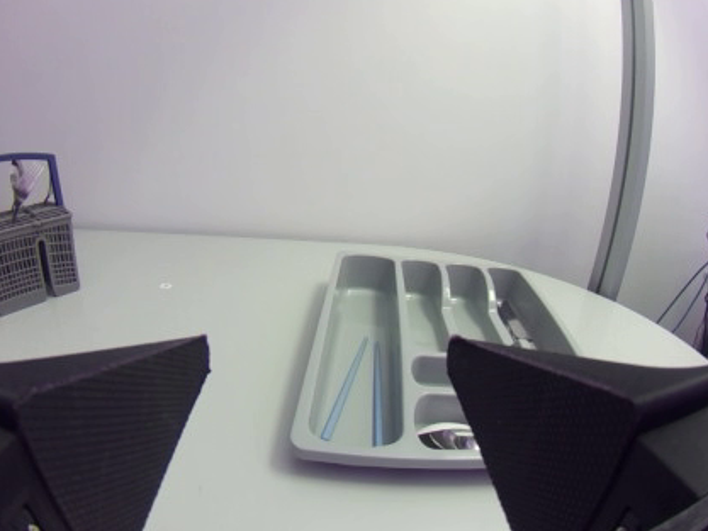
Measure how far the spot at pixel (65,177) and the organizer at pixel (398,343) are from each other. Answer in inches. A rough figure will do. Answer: 34 in
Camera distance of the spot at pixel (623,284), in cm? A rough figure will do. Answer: 88 cm
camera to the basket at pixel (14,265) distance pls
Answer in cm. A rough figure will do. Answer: 38 cm
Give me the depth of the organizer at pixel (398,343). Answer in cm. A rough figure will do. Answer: 38 cm
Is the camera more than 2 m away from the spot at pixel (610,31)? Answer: nope
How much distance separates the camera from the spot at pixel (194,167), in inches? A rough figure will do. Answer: 29 in
